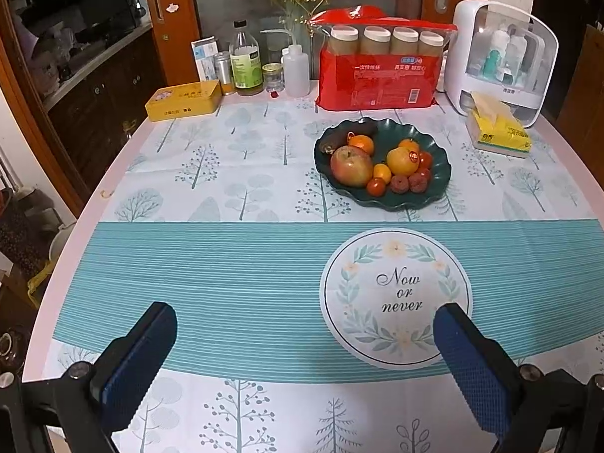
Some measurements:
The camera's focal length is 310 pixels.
To set a cup down right next to the white storage box @ (500, 60), which side of the image should it go on, right or left? right
Is the yellow tissue pack neither right of the centre nor in the exact middle of the photo? no
To push the white storage box @ (500, 60) aside, should the gripper travel along the right or left part of the frame? right
Would the yellow tissue pack have to move leftward in the picture to reach its centre? yes
